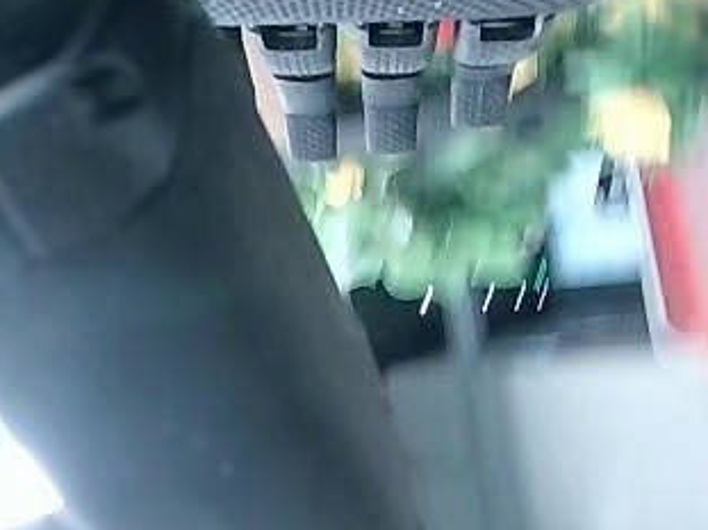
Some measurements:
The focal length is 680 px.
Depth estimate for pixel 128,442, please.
68mm

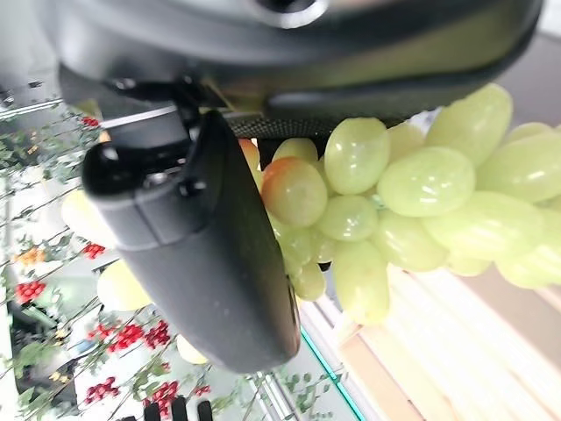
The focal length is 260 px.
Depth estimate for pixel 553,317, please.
234mm

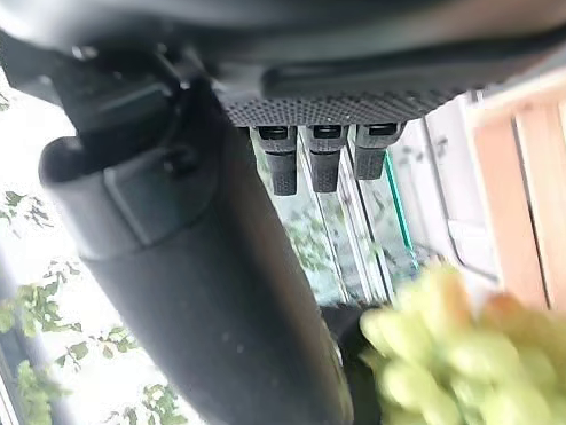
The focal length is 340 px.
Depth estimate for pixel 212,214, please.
60mm

